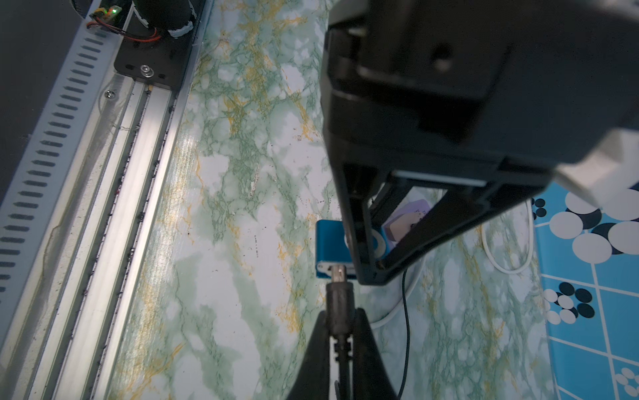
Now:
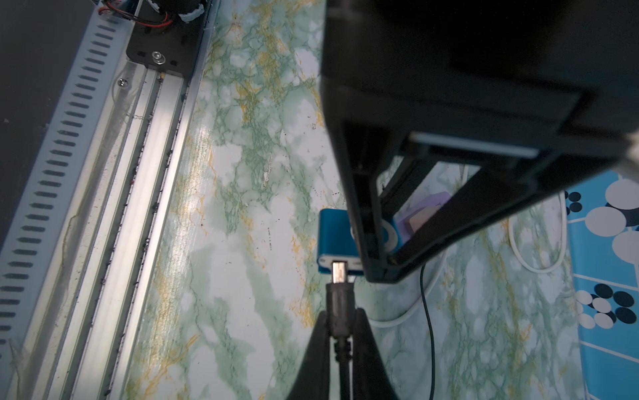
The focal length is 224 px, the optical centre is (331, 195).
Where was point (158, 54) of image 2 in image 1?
[146, 67]
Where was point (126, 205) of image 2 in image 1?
[110, 215]
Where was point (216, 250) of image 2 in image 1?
[203, 258]
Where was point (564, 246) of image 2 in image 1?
[532, 248]
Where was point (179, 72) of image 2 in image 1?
[167, 85]
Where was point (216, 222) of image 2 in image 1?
[203, 231]
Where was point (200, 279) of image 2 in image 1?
[186, 287]
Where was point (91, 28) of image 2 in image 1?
[78, 40]
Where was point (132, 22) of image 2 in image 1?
[120, 36]
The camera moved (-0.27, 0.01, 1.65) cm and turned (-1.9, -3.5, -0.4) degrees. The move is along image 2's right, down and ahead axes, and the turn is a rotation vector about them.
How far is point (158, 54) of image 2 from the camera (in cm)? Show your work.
Same point in image 1: (146, 67)
Lens distortion: small, but non-square pixels can throw off triangulation
Depth: about 27.6 cm
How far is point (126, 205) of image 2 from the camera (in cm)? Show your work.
Same point in image 1: (110, 215)
Lens distortion: small
With the camera's turn undone = (110, 215) rotated by (1.9, 3.5, 0.4) degrees = (136, 205)
Disparity in x = 136 - 126 = 10 px
Pixels from centre = 136 - 331 = -195 px
Depth = (focal length * move right - pixels from centre * move ahead) / disparity = (224 * (-0.27) - (-195) * 1.65) / 10 = (-60.48 - (-321.75)) / 10 = 261.27 / 10 = 26.1 cm
